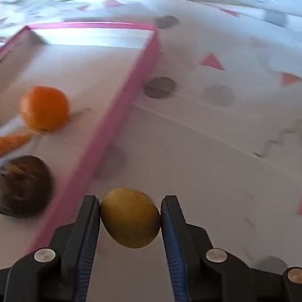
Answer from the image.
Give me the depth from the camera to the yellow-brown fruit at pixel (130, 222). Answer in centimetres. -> 10.8cm
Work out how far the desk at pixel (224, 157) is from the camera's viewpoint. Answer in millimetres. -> 196mm
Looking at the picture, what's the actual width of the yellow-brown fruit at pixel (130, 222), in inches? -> 0.9in
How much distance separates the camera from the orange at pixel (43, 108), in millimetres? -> 208mm
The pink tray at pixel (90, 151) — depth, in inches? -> 7.3in
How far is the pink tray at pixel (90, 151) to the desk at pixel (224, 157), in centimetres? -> 9.8cm
